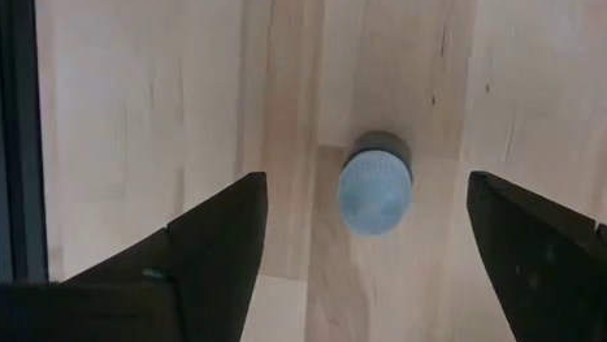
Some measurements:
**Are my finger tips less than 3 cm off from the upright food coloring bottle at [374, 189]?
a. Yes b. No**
a. Yes

